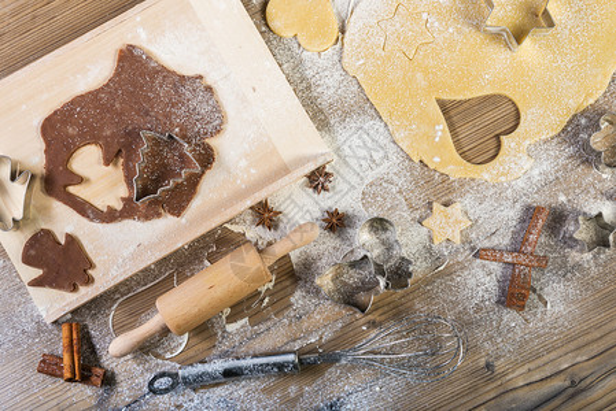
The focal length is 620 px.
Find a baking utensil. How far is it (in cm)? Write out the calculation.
Position in the image: (213, 289)
Opposite edges: (111, 352), (317, 226)
Size in the image = sqrt((317 - 111)^2 + (352 - 226)^2) = 241 px
Real size: about 22.5 cm
Distance from the camera = focal length * real size / size in the image = 620 * 22.5 / 241 = 57.9 cm
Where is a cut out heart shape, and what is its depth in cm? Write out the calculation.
Position in the image: (480, 125)
Opposite edges: (450, 133), (519, 113)
Size in the image = sqrt((519 - 450)^2 + (133 - 113)^2) = 72 px
Real size: about 7.3 cm
Distance from the camera = focal length * real size / size in the image = 620 * 7.3 / 72 = 62.9 cm
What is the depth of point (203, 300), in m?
0.58
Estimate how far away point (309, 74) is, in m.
0.63
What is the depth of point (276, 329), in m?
0.63
